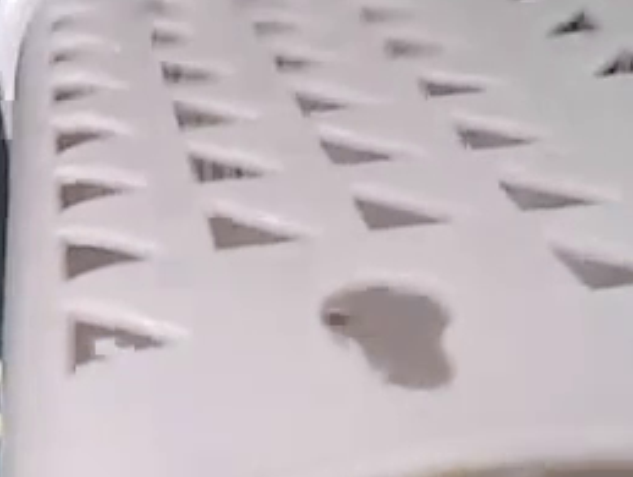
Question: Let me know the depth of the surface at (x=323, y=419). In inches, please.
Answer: 3.5 in.

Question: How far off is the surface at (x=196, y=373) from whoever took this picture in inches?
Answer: 3.8 in.

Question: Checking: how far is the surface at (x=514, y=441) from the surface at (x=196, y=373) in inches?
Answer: 1.0 in.

